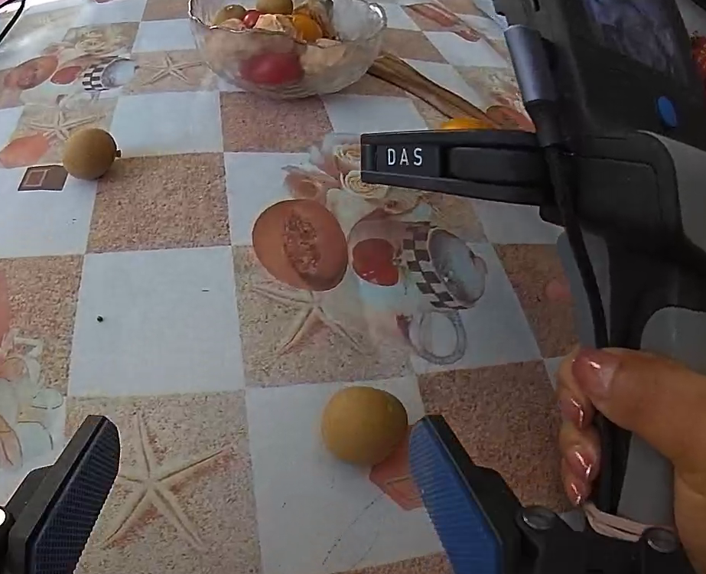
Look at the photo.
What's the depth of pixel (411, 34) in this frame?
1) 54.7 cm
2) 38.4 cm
2
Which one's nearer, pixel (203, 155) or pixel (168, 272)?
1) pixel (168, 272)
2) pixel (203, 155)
1
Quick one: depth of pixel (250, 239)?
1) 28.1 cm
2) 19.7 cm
2
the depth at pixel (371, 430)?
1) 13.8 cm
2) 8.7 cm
1
